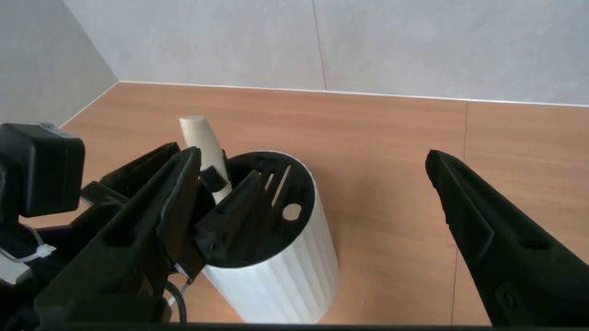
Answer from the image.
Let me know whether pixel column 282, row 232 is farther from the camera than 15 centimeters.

Yes.

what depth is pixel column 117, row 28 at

85.8 centimeters.

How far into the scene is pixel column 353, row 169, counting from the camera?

58.9 centimeters.

